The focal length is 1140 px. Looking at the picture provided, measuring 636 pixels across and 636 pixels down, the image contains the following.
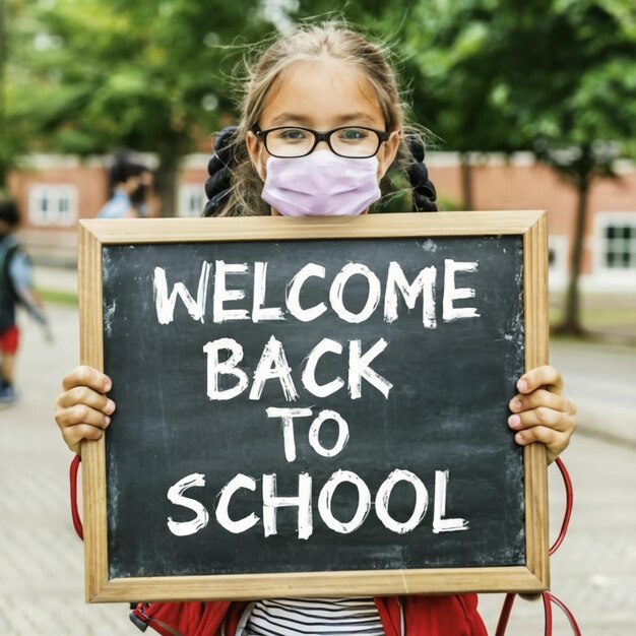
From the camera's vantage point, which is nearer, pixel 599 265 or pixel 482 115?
pixel 482 115

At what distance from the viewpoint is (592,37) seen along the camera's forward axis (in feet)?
50.4

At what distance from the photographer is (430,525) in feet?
7.14

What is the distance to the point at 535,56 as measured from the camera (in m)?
15.9

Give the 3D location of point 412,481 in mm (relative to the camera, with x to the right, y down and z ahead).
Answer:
(181, 311, 2184)

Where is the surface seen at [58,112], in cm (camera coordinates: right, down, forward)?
(-730, -579, 3216)

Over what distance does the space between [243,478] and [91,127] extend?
34.3 metres

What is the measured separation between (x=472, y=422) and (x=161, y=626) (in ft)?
2.39

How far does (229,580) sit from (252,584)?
44 millimetres

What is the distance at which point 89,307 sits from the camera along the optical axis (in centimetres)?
217

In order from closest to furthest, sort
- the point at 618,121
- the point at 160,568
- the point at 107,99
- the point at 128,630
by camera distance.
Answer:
1. the point at 160,568
2. the point at 128,630
3. the point at 618,121
4. the point at 107,99

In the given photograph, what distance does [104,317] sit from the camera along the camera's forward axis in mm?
2176

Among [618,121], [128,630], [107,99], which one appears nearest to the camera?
[128,630]

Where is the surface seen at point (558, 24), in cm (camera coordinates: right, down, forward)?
(329, -401, 1566)

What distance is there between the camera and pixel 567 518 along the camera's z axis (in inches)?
88.0

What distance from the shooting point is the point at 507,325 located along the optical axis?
7.22 feet

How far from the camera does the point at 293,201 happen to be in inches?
86.4

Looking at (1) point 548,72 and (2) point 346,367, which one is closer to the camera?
(2) point 346,367

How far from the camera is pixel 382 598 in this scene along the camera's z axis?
2135 millimetres

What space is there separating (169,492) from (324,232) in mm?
579

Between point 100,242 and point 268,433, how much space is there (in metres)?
0.49

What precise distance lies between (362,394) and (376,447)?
11 cm

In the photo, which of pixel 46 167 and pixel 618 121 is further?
pixel 46 167
